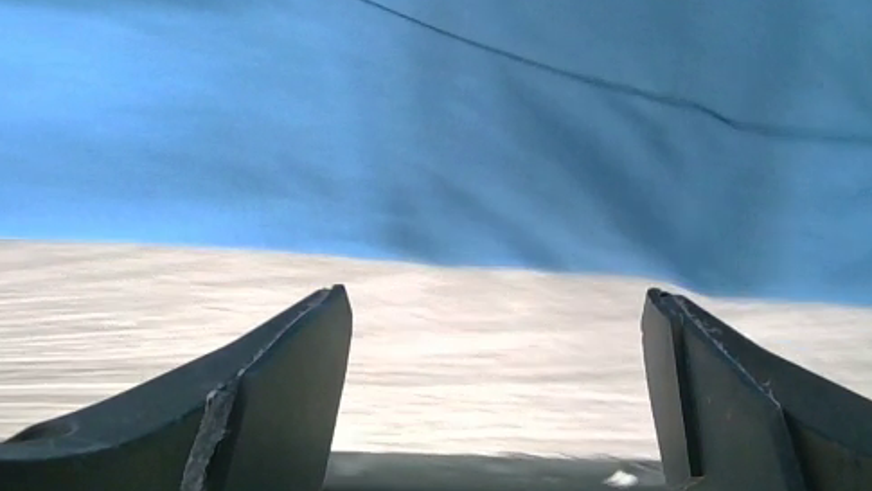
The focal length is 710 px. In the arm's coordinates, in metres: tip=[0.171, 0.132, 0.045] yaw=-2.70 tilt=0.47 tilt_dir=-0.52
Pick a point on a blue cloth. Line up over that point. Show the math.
Blue cloth: pixel (329, 22)
Spot straight below the gripper: (538, 231)
Offset right in the picture ≈ -0.049 m
Offset up in the picture ≈ 0.051 m
Picture right, in the arm's axes = (cos(yaw), sin(yaw)) = (cos(-2.70), sin(-2.70)) = (-0.904, -0.427)
Picture up, in the arm's axes = (-sin(yaw), cos(yaw)) = (0.427, -0.904)
Move = offset right × picture right + offset up × picture up = -0.049 × (-0.904, -0.427) + 0.051 × (0.427, -0.904) = (0.066, -0.025) m
Target = tip + move = (0.171, 0.132) + (0.066, -0.025) = (0.237, 0.107) m
Length of the move = √(0.066² + (-0.025)²) = 0.071 m
Already lined up (within 0.02 m)? 0.071 ≥ 0.02, so no
